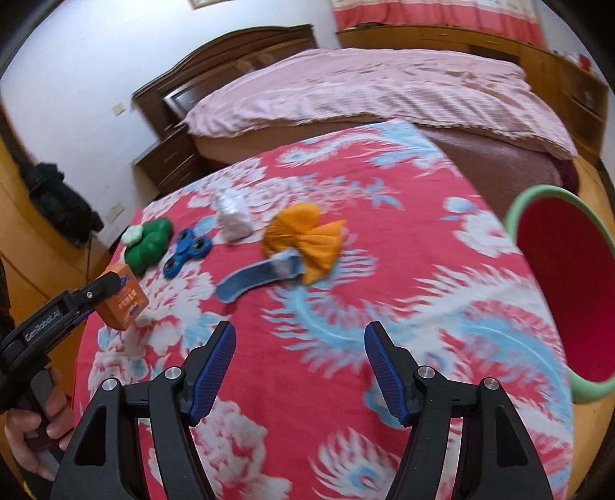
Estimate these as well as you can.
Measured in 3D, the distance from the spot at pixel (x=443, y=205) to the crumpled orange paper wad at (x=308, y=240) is 0.13m.
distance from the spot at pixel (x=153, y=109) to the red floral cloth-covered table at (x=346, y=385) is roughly 2.06m
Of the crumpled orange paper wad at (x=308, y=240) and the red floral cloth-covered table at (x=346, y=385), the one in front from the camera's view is the red floral cloth-covered table.
